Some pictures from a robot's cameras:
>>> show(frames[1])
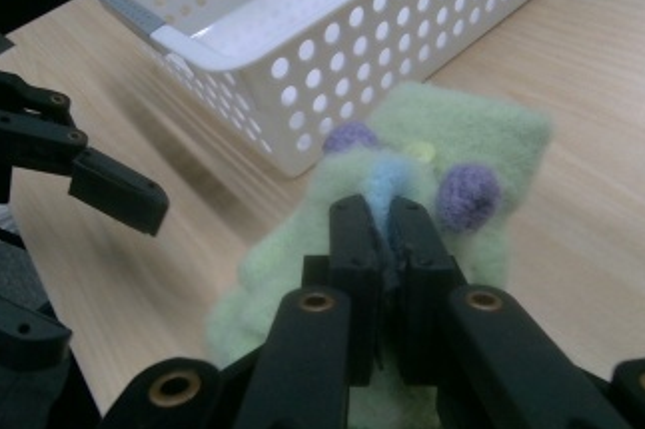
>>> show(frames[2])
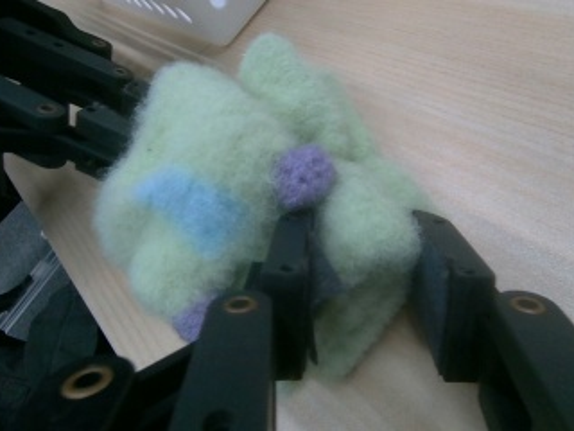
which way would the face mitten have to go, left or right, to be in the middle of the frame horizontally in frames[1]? Left
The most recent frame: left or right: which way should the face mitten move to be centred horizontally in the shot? Right
